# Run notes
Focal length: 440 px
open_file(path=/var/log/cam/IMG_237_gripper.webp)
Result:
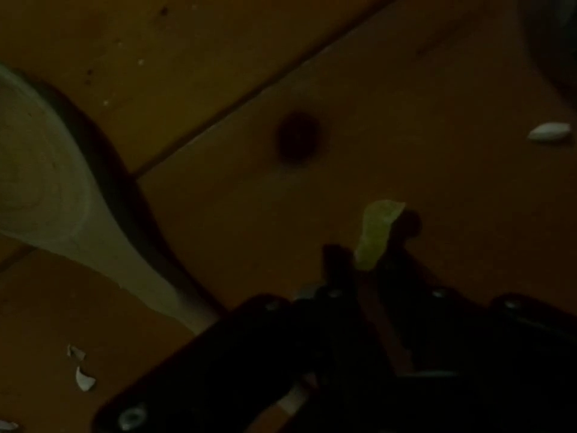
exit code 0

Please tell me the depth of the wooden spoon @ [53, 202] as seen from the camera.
The wooden spoon @ [53, 202] sits 16.1 cm from the camera.

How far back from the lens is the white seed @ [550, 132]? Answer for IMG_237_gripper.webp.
The white seed @ [550, 132] is at a depth of 14.9 cm.

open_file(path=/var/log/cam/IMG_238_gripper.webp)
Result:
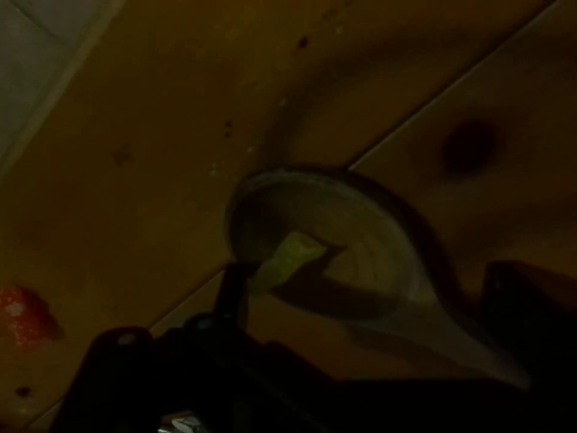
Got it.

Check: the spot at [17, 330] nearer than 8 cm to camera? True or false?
False.

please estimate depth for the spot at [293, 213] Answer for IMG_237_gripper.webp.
Looking through the camera, the spot at [293, 213] is about 16.6 cm away.

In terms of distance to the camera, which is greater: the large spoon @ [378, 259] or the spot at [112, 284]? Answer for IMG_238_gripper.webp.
As for the large spoon @ [378, 259] and the spot at [112, 284], the farther away is the spot at [112, 284].

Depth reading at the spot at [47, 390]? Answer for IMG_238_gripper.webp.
The spot at [47, 390] appears at a camera distance of 23.9 cm.

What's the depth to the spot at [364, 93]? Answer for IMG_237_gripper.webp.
The spot at [364, 93] has a depth from the camera of 15.1 cm.

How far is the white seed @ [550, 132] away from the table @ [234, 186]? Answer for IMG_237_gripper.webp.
Taking depth into account, the white seed @ [550, 132] and the table @ [234, 186] are 11.0 cm apart.

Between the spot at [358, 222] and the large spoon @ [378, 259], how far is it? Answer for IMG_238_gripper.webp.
Going straight from the large spoon @ [378, 259] to the spot at [358, 222] covers 1.7 cm.

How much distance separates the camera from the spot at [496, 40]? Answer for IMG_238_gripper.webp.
From the lens, the spot at [496, 40] is about 12.0 cm away.

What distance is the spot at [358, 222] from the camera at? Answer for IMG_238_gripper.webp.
Seen from the camera, the spot at [358, 222] lies at a depth of 15.3 cm.

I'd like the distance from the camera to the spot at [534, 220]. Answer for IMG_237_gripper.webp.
The spot at [534, 220] has a depth from the camera of 16.0 cm.

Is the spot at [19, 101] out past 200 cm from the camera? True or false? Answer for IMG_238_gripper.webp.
False.

